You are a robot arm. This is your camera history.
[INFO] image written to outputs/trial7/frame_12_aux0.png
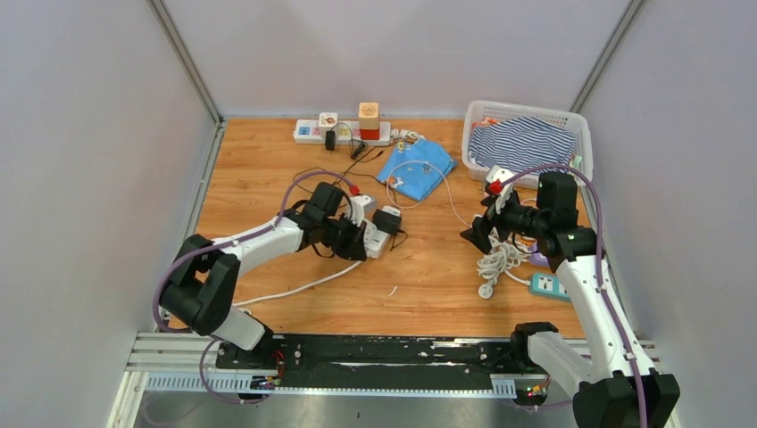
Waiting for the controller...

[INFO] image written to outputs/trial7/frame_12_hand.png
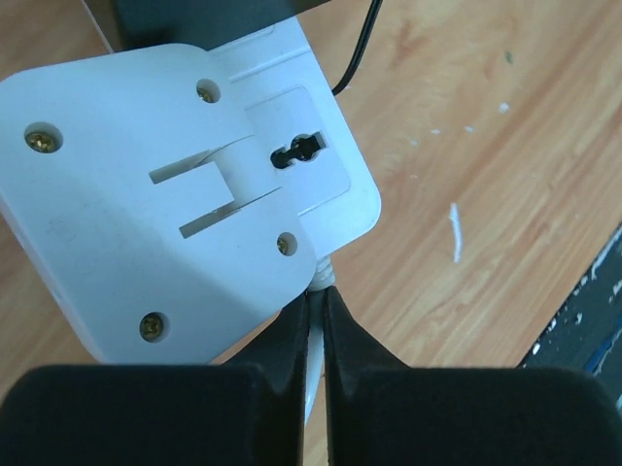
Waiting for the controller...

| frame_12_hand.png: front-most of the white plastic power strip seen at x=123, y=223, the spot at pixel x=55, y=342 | The white plastic power strip seen at x=123, y=223 |
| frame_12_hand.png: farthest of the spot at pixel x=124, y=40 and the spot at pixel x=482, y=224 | The spot at pixel x=482, y=224 |
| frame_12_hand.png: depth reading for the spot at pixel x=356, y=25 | 180 millimetres |
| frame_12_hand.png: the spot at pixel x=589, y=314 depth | 292 millimetres |
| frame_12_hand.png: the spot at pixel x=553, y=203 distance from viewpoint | 253 millimetres |
